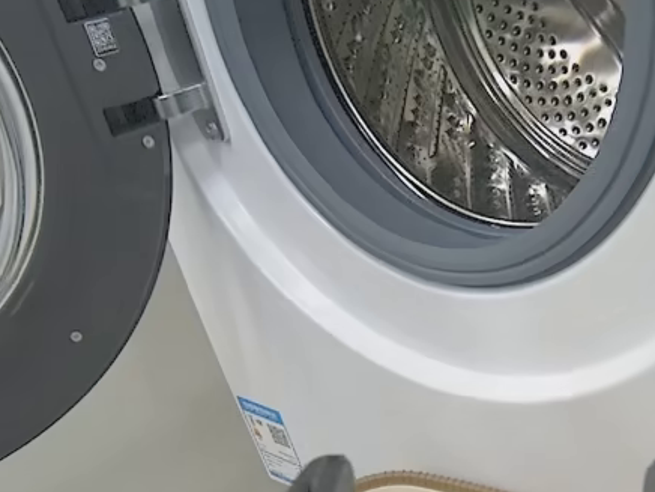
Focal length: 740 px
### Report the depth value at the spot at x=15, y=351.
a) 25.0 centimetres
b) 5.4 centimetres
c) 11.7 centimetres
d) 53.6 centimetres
d) 53.6 centimetres

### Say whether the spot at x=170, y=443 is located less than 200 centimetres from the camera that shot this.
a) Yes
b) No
a) Yes

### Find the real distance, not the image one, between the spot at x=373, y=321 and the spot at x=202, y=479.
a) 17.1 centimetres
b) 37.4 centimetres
b) 37.4 centimetres

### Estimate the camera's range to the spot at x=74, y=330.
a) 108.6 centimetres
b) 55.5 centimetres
b) 55.5 centimetres

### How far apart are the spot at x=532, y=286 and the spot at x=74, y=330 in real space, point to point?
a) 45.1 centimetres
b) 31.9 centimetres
b) 31.9 centimetres

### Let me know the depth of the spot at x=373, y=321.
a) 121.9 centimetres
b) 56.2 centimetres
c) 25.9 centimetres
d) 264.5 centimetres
b) 56.2 centimetres

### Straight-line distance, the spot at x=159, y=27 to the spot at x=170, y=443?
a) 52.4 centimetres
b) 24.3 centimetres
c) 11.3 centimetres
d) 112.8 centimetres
a) 52.4 centimetres

